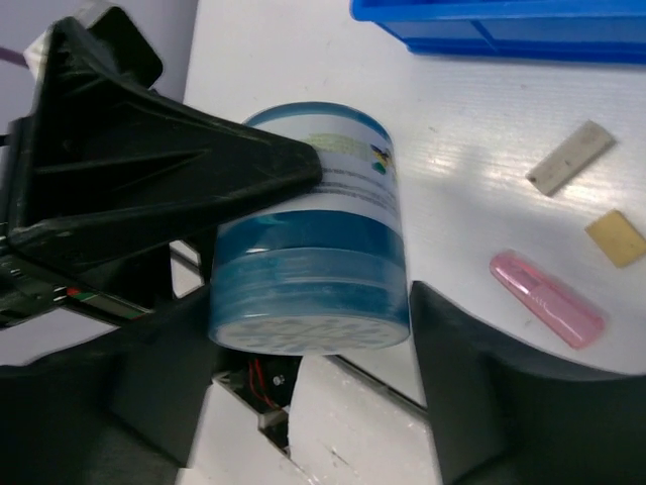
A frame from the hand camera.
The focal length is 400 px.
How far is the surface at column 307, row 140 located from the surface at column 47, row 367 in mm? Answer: 86 millimetres
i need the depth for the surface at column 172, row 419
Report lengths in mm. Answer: 102 millimetres
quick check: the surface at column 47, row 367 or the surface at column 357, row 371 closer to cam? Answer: The surface at column 47, row 367
